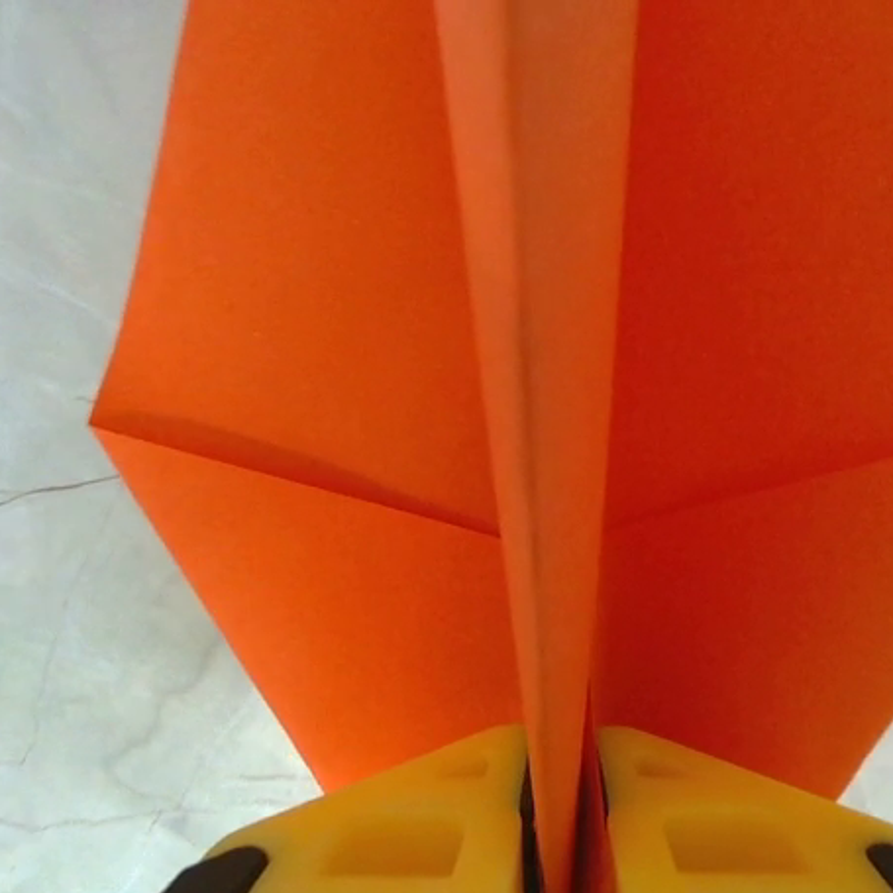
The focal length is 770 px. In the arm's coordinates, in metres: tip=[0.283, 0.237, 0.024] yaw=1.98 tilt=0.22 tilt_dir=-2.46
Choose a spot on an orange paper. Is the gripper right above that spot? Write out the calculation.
Orange paper: at (595, 364)
Where the gripper would land: (562, 764)
Offset right in the picture ≈ 0.004 m
Offset up in the picture ≈ 0.047 m
Picture right, in the arm's axes = (cos(yaw), sin(yaw)) = (cos(1.98), sin(1.98)) = (-0.398, 0.917)
Picture up, in the arm's axes = (-sin(yaw), cos(yaw)) = (-0.917, -0.398)
Move = offset right × picture right + offset up × picture up = 0.004 × (-0.398, 0.917) + 0.047 × (-0.917, -0.398) = (-0.045, -0.015) m
Goal = tip + move = (0.283, 0.237) + (-0.045, -0.015) = (0.238, 0.222) m
Distance to move = √((-0.045)² + (-0.015)²) = 0.047 m
Lined up (within 0.02 m)? 0.047 ≥ 0.02, so no
